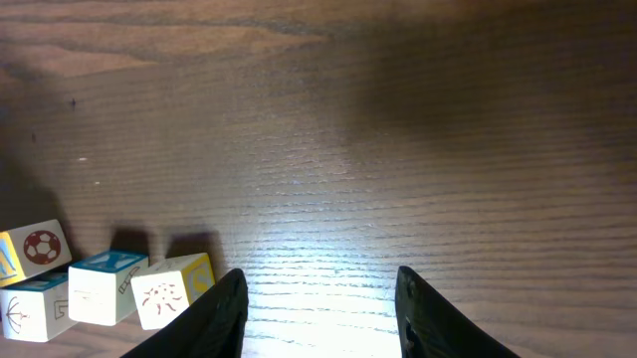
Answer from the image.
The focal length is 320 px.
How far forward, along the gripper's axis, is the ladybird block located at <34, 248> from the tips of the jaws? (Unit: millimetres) ~83 mm
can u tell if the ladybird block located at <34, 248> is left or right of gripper left
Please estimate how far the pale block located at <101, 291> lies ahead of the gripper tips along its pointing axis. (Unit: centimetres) ~6.1 cm
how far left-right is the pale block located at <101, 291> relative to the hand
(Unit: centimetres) left 11.8 cm
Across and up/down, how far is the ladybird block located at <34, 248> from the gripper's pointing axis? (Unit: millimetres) left 169 mm, then down 47 mm
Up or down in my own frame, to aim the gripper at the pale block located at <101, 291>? down
